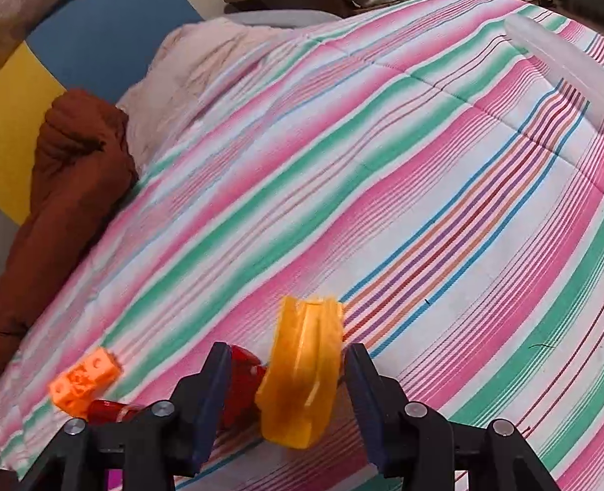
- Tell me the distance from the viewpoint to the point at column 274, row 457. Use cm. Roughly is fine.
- Maybe 12 centimeters.
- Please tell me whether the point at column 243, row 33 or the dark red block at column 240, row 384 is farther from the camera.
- The point at column 243, row 33 sits farther back.
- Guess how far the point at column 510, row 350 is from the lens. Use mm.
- Depth: 106 millimeters.
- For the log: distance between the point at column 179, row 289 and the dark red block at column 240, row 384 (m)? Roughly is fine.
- They're about 0.09 meters apart.
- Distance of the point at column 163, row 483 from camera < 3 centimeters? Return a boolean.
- false
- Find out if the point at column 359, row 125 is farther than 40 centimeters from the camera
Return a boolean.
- false
